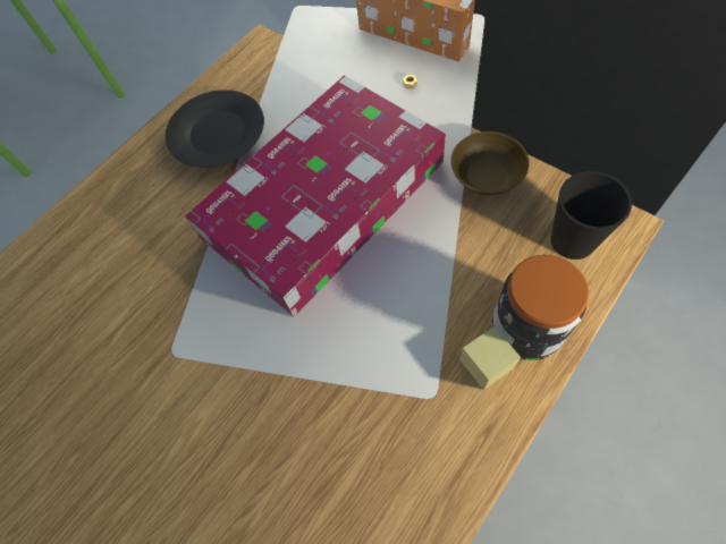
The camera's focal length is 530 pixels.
[request] Work out how far point (422,42) is from the camera's viewpoint.
A. 6 inches B. 32 inches C. 10 inches D. 18 inches
[reply] B. 32 inches
[request] Work out how far the bowl located at (489,162) is from the camera's viewpoint.
A. 15 inches B. 28 inches
[reply] B. 28 inches
[request] Work out how far the jar located at (540,305) is from the camera's viewpoint.
A. 44 inches B. 30 inches C. 20 inches D. 65 inches
[reply] C. 20 inches
[request] Work out how far the plate located at (214,128) is from the camera's viewpoint.
A. 15 inches B. 31 inches C. 64 inches
[reply] B. 31 inches
